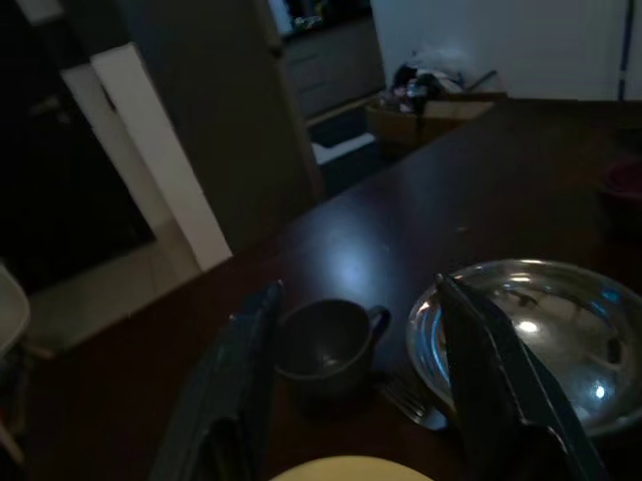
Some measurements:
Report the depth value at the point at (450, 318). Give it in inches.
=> 3.9 inches
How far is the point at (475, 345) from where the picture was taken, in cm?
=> 8.4 centimeters
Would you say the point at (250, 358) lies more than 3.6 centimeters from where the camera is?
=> Yep
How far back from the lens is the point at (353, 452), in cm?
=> 31.1 centimeters
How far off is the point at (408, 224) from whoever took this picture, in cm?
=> 57.6 centimeters
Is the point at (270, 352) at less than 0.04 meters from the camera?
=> Nope
